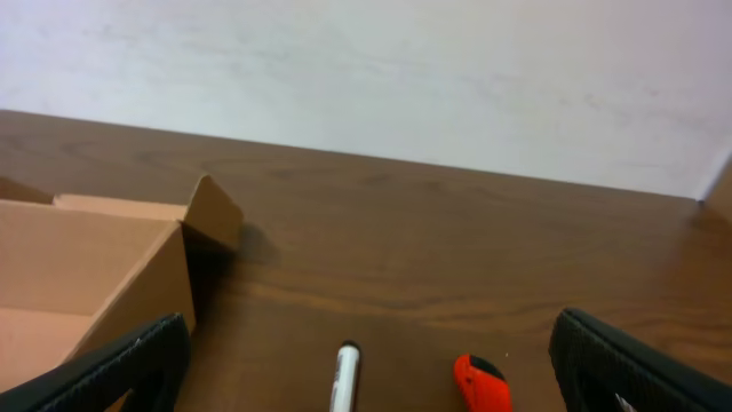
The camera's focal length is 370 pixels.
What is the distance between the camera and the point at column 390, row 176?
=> 22.4 inches
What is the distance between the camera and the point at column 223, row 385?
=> 10.1 inches
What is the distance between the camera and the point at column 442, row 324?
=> 12.8 inches
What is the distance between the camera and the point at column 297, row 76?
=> 22.2 inches
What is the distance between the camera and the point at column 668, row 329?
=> 13.9 inches
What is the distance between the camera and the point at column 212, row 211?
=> 11.9 inches
